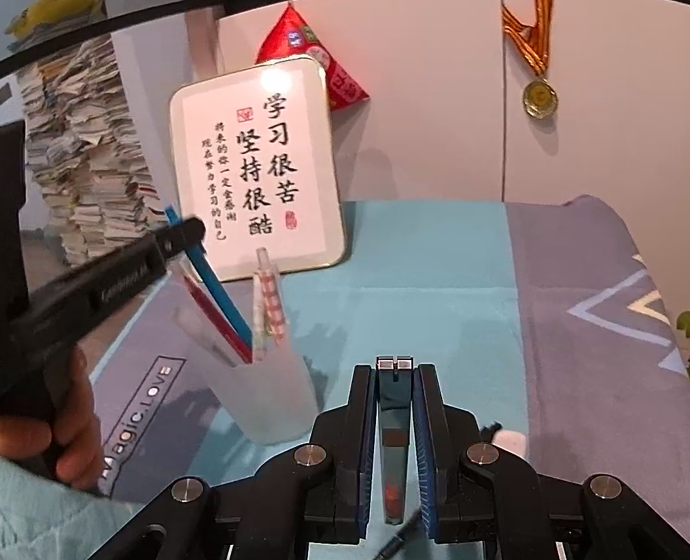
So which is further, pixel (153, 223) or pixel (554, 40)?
Pixel (153, 223)
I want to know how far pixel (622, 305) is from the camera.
326 millimetres
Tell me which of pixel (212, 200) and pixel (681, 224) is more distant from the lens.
Pixel (681, 224)
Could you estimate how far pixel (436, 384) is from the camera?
106 millimetres
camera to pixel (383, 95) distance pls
637 millimetres
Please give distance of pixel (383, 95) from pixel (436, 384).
634 millimetres
